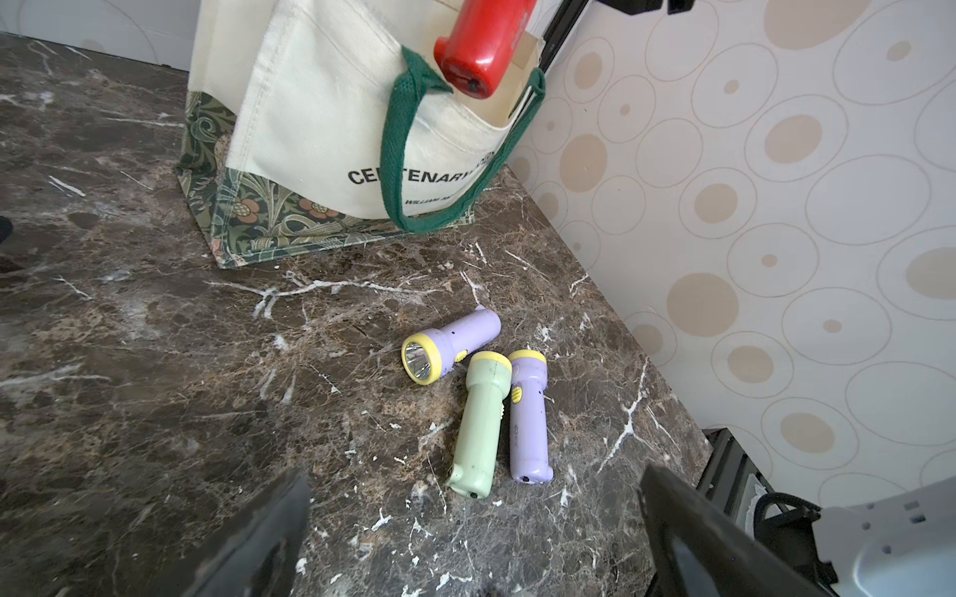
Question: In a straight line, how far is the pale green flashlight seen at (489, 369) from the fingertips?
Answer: 9.2 inches

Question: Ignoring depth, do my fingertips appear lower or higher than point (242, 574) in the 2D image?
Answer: Higher

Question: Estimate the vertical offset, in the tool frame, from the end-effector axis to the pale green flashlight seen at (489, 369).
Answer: Down by 4.6 inches

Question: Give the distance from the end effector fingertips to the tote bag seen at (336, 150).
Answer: 9.2 inches

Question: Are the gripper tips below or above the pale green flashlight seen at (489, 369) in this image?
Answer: Below

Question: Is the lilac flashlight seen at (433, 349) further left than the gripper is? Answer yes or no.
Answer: Yes

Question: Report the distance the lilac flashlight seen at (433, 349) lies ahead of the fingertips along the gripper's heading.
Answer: 7.4 inches

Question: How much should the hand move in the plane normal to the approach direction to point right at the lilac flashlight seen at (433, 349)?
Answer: Left by 1.4 inches; down by 3.4 inches

